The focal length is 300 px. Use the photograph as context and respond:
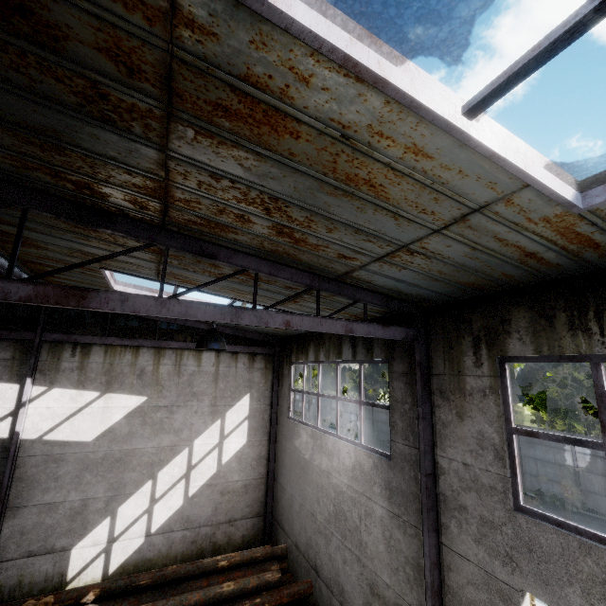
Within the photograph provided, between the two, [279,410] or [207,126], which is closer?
[207,126]

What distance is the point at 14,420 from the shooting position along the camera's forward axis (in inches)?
351

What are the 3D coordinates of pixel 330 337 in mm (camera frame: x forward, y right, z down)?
(9148, 843, 1043)

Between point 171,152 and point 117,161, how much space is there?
635 millimetres

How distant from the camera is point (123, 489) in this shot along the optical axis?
9742 mm

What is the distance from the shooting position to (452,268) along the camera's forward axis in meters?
4.16

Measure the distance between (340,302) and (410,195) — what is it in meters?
3.85

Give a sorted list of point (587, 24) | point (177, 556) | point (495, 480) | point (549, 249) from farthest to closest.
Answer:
point (177, 556) > point (495, 480) > point (549, 249) > point (587, 24)

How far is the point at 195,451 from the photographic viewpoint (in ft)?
35.5

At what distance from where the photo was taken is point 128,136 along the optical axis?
2.53 m

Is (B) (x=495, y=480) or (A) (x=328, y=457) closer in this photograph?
(B) (x=495, y=480)

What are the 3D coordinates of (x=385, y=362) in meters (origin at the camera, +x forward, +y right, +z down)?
(6.93, 1.89, 1.35)

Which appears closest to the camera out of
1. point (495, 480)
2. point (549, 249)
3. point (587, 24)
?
point (587, 24)

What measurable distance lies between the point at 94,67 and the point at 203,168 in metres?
0.98

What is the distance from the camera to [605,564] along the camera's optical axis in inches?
130

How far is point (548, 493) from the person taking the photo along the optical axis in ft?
57.8

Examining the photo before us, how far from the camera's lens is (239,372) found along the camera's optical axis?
39.3ft

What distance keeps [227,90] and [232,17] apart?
0.44 metres

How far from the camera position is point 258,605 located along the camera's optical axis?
22.5 feet

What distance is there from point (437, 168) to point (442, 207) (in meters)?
0.57

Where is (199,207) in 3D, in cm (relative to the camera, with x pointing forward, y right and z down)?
(348, -119, -109)

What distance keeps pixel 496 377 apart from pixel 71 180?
6106mm

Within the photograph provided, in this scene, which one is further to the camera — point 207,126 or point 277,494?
point 277,494
